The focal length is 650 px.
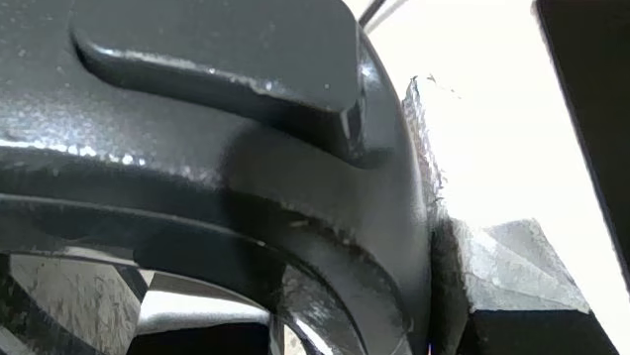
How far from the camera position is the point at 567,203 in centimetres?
44.0

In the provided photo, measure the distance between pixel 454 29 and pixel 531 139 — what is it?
0.397 ft

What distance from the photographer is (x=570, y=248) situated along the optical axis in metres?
0.422

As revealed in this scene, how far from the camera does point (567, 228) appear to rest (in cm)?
42.9

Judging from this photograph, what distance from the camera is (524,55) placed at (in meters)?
0.514

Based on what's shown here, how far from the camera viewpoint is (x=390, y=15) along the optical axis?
542 millimetres

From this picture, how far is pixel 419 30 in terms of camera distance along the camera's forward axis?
531 mm

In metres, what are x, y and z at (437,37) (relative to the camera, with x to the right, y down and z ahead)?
(0.099, -0.115, 0.527)

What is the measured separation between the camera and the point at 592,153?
459 millimetres

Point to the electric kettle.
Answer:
[66,71]

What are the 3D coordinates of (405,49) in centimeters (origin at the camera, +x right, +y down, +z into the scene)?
(7.2, -10.4, 51.9)

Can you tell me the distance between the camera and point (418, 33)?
53.0 centimetres
